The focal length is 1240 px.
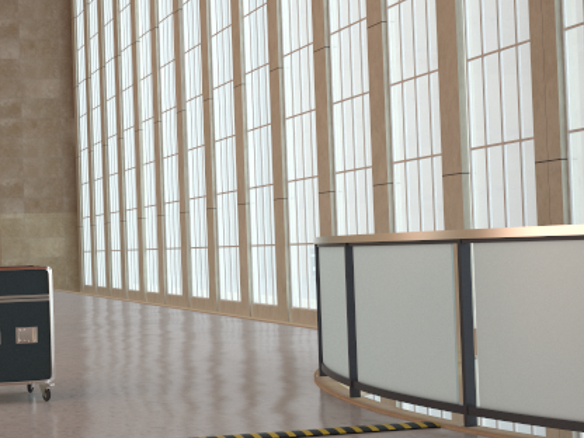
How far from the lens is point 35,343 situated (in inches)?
544

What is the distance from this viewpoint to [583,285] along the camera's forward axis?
1016 centimetres

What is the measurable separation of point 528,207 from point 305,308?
11142 millimetres

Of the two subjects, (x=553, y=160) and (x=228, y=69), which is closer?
(x=553, y=160)

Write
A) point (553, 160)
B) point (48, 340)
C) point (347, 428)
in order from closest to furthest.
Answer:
1. point (347, 428)
2. point (48, 340)
3. point (553, 160)

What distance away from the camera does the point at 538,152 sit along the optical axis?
21553 millimetres

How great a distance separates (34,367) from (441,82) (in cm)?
1311

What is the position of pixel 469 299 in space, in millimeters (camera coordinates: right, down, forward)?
(1559, 716, 11292)

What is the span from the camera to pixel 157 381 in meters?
15.8

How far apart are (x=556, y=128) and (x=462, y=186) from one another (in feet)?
11.0

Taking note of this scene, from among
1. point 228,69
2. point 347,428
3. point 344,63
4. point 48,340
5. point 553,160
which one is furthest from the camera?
point 228,69

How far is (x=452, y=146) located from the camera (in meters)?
24.4

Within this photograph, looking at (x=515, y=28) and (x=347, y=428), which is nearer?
(x=347, y=428)

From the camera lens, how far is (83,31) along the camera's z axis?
196 feet

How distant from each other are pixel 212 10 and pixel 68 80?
24125 mm

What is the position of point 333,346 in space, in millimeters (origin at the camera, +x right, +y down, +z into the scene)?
(464, 1462, 14458)

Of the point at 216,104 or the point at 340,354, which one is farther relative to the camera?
the point at 216,104

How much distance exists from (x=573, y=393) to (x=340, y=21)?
20.5 m

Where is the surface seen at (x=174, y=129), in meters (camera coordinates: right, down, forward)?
(-4.19, -3.19, 44.22)

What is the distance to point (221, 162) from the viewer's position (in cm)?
3896

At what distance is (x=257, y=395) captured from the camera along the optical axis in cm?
1409

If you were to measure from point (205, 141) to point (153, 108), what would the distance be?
22.9ft

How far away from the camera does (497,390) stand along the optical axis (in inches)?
431
